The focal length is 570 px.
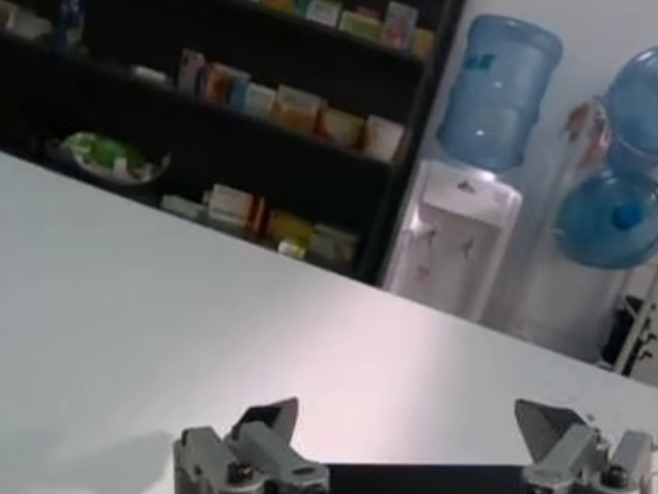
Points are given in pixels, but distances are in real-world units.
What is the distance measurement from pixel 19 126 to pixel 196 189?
25.79 inches

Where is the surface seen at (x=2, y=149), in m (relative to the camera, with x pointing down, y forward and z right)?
(-0.323, 2.012, -1.085)

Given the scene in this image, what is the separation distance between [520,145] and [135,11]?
4.565 feet

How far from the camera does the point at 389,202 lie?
1.715 m

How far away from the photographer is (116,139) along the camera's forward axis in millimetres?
2167

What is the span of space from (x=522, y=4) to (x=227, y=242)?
4.701 ft

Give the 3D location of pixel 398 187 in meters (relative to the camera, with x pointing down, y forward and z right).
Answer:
(-0.179, 1.717, 0.213)

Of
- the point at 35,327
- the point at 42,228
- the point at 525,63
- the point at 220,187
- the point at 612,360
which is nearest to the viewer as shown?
the point at 35,327

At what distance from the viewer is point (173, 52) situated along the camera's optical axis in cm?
204.5

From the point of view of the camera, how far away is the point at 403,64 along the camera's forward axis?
182.2cm

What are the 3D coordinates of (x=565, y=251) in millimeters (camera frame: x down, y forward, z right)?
(12, 1594, 692)

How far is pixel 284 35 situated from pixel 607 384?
64.48 inches

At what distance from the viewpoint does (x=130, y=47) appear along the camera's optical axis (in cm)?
208.5

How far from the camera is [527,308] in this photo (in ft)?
6.256

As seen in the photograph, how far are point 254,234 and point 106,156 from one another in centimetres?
53.8

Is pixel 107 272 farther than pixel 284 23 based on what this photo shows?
No

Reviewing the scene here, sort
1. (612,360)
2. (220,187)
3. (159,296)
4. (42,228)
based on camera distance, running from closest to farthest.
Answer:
(159,296)
(42,228)
(612,360)
(220,187)

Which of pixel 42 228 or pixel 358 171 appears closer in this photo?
pixel 42 228

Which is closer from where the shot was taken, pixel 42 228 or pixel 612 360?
pixel 42 228

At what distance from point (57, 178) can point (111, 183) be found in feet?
4.159

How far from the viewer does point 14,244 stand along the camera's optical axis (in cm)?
54.4

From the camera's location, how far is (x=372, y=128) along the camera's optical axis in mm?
1750

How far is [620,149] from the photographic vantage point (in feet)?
4.927
